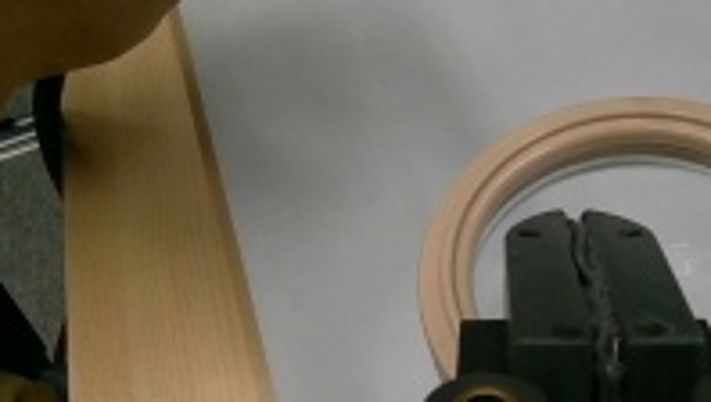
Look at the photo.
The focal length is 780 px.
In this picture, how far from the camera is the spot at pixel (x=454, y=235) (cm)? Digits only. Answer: 13.4
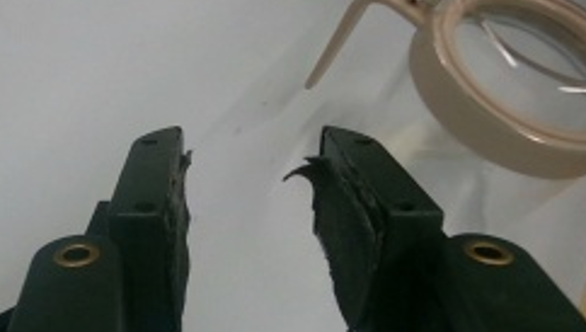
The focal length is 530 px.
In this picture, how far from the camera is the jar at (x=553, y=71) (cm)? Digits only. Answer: 21.7
